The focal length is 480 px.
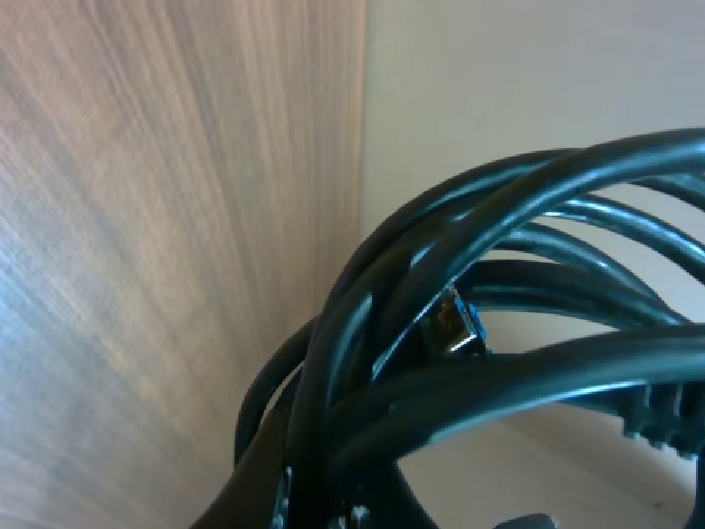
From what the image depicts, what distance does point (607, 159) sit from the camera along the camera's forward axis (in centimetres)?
8.4

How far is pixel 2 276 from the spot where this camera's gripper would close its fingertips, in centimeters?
23.4

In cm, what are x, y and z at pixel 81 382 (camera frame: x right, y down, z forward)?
(-19.8, 8.6, 33.3)

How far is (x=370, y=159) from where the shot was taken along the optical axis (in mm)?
618

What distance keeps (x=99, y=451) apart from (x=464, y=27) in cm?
48.9

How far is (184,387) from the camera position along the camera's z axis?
471 millimetres

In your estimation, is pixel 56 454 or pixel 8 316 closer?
pixel 8 316

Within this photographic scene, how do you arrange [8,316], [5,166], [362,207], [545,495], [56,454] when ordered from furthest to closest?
[545,495]
[362,207]
[56,454]
[8,316]
[5,166]

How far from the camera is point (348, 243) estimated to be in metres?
0.723

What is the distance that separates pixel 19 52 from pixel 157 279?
0.624 ft

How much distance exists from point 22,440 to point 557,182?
36.5cm

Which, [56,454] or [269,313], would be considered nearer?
[56,454]

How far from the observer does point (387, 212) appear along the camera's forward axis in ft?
2.227

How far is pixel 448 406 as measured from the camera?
71mm

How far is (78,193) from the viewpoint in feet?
0.861

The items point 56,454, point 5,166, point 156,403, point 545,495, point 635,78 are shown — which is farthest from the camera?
point 545,495

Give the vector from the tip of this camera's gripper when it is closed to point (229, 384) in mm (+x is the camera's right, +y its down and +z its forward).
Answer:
(-141, 111, 471)

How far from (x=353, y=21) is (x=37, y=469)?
461mm

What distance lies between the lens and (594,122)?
433 mm

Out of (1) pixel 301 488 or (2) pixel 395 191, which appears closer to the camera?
(1) pixel 301 488

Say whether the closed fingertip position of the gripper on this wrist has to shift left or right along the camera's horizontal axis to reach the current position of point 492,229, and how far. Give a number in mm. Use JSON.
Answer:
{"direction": "right", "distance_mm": 31}

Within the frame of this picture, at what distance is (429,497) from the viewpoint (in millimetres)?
887

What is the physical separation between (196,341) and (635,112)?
437 mm

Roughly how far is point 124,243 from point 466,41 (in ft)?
1.127

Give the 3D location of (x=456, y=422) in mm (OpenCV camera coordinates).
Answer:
(15, 23, 70)

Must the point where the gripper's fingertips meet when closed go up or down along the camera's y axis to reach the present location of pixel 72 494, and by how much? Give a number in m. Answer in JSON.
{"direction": "down", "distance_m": 0.160}

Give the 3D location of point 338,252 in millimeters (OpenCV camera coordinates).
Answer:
(-22, -18, 700)
